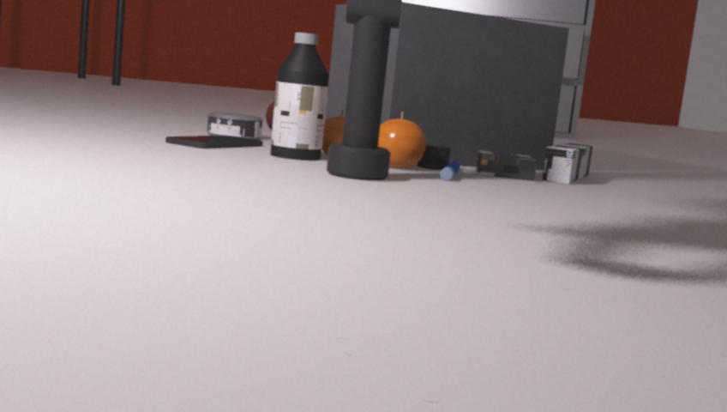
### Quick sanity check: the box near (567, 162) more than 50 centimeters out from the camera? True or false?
True.

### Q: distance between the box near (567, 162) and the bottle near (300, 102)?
Approximately 36.9 centimeters.

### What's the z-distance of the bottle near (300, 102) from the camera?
Approximately 108.9 centimeters.

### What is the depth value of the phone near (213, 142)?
Approximately 113.5 centimeters.

